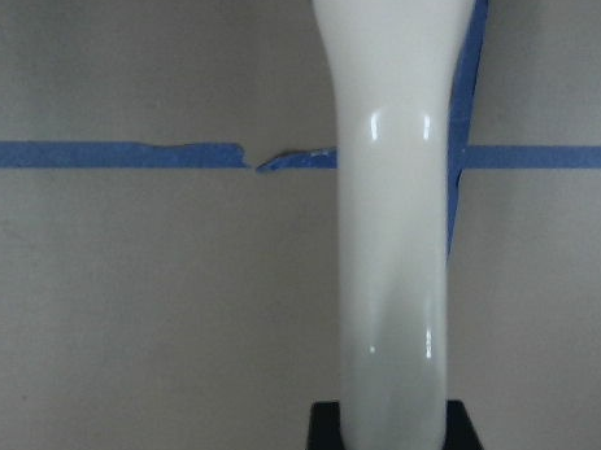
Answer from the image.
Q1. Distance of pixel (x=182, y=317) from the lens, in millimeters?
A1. 259 mm

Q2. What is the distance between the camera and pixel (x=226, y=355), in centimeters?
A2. 27.0 cm

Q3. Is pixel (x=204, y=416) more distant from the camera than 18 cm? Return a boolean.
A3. true

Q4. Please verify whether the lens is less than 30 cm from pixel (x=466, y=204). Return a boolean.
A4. true

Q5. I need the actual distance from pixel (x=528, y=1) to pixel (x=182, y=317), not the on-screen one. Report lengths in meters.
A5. 0.186 m

